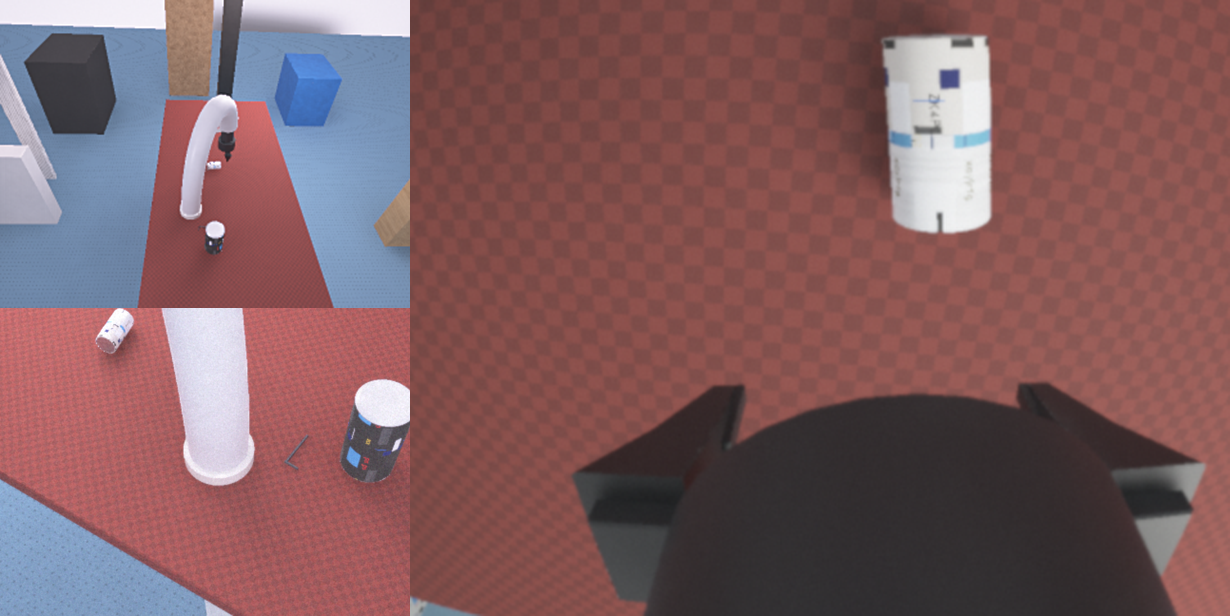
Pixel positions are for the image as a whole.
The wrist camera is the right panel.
the battery L-R distance from jaws:
right: 1.9 cm
jaw tips to the battery forward along the approach axis:
6.4 cm
